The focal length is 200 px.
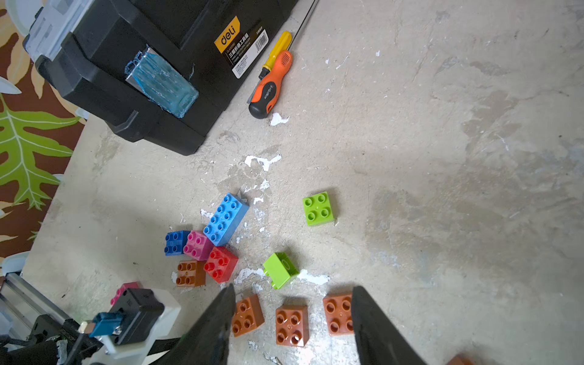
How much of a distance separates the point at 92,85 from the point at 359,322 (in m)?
0.310

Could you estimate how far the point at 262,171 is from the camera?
0.303m

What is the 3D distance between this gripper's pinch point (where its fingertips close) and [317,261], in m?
0.158

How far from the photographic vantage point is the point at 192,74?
28.0 centimetres

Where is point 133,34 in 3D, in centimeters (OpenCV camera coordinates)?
(-17.2, -14.9, 22.3)

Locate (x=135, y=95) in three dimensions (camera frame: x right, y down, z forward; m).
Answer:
(-0.183, -0.095, 0.243)

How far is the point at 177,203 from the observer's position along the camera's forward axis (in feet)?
1.140

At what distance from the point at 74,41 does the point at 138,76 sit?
54 mm

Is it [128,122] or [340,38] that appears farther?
[340,38]

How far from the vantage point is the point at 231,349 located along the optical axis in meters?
0.256

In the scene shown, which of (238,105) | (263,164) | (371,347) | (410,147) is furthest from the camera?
(238,105)

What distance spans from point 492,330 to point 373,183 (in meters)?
0.157

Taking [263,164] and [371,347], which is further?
[263,164]

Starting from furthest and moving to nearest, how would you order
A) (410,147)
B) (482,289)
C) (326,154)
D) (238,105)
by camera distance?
1. (238,105)
2. (326,154)
3. (410,147)
4. (482,289)

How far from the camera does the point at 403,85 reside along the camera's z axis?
262 millimetres

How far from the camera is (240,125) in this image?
0.341 meters

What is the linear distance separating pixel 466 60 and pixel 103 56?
1.333 ft

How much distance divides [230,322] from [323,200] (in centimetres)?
16.4

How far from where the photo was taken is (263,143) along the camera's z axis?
0.316 metres

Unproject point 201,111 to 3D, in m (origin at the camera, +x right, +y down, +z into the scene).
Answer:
(-0.141, -0.103, 0.324)

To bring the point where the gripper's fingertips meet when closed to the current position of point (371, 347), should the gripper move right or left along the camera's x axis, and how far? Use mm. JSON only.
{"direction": "right", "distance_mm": 29}

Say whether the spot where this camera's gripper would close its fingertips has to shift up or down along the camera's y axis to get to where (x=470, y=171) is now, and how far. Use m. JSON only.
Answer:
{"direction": "up", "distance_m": 0.060}

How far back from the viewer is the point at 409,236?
0.218m

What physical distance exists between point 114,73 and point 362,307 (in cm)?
31.0

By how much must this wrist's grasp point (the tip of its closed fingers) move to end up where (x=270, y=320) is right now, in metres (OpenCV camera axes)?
(-0.025, 0.105, 0.153)

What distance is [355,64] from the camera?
0.964ft
